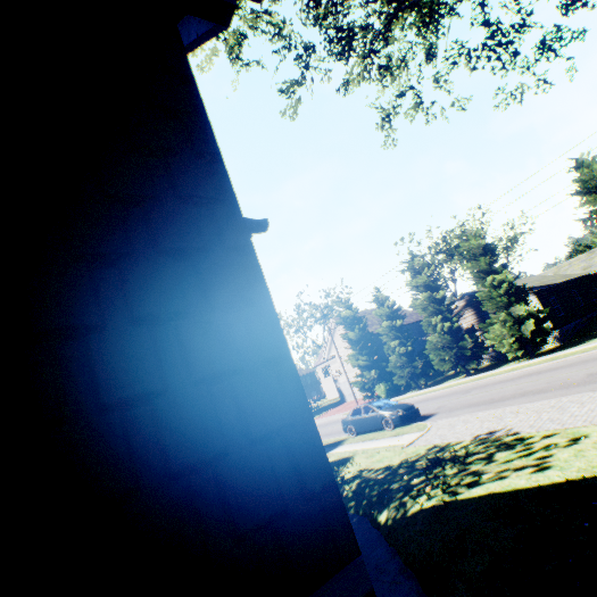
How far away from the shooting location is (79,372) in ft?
4.30

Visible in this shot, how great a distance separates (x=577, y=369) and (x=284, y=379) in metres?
20.0

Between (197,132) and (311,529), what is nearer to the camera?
(311,529)

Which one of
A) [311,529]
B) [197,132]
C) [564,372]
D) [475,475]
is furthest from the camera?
[564,372]

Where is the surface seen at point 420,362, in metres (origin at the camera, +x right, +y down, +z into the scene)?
(11.51, 5.97, 34.26)

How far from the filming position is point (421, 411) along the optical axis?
71.8 ft

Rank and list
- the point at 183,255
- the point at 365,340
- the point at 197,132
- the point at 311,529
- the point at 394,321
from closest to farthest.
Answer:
the point at 311,529, the point at 183,255, the point at 197,132, the point at 394,321, the point at 365,340

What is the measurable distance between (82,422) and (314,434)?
91cm

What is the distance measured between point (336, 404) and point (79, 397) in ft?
177

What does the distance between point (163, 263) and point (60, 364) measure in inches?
21.9

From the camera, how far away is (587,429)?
29.7 ft

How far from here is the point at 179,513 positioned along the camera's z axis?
129 centimetres

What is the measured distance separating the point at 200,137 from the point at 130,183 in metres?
0.55

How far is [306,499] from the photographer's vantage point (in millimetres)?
1523

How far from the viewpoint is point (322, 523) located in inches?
59.7

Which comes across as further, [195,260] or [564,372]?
[564,372]

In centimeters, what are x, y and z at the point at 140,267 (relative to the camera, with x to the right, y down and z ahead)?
(-67, -13, 157)

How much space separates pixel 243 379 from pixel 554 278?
40220mm

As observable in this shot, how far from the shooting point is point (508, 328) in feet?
83.8

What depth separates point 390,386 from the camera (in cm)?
3719

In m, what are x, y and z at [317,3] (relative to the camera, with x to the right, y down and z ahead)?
(0.65, -9.95, 11.98)

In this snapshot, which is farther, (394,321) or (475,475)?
(394,321)

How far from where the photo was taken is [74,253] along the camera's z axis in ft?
4.79
